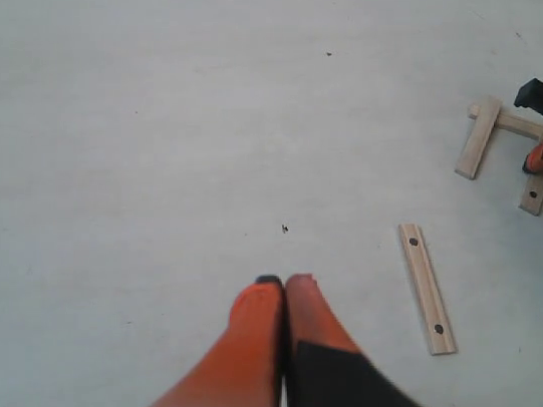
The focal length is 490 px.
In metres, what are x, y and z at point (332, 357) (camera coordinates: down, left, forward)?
(0.025, -0.010, 0.082)

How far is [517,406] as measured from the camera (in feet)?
1.22

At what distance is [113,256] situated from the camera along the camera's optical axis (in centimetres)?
39.1

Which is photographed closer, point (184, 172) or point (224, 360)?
point (224, 360)

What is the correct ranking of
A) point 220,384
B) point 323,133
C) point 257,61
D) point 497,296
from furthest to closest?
1. point 257,61
2. point 323,133
3. point 497,296
4. point 220,384

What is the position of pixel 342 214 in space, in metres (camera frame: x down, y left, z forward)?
(0.009, -0.064, 0.441)

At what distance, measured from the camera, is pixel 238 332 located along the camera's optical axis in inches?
3.52

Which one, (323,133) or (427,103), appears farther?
(427,103)

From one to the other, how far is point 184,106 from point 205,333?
0.23 m

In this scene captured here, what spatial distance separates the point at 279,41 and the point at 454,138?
22.0 cm

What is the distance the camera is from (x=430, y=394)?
0.37 m

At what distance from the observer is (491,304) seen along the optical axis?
414 mm

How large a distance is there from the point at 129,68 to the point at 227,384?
0.48 metres

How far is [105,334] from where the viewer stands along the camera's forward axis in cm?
35.9

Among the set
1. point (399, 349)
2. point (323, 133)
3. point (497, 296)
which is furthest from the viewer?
point (323, 133)

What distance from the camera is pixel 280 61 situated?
53.8 cm

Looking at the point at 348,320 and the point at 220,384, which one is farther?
the point at 348,320

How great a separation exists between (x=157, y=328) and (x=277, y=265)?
0.342 ft

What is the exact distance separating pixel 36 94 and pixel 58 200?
12.3 cm

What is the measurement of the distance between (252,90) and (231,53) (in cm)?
5.9

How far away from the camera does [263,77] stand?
521 mm

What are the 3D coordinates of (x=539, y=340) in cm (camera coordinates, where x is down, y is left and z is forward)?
(11.0, -21.6, 40.3)

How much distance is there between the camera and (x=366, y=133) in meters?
0.50
